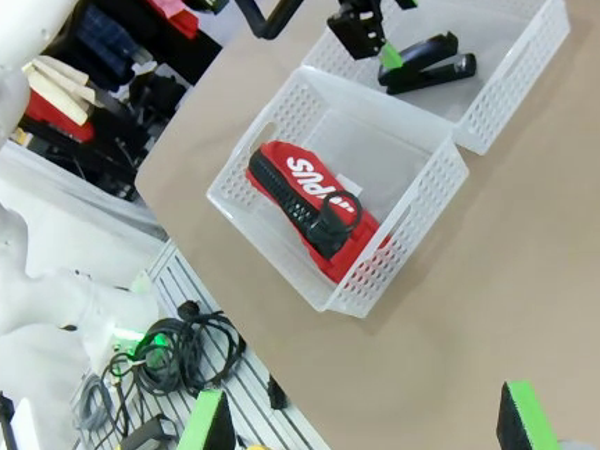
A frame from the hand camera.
Which is nearer to us in this shot, point 461,128 or point 209,379?
point 461,128
How far does the camera sit from point 228,352 in millimetres?
831 mm
Depth estimate for point 318,61, please. In millimetres, please.
663 mm
Give me the depth of point 168,43. In millimetres, please.
1842 mm
Which sits in front relative to the camera, point 245,99 or point 470,274?
point 470,274
Give an estimate of the distance between point 209,379 and point 228,352. In millimetres, please.
61 mm
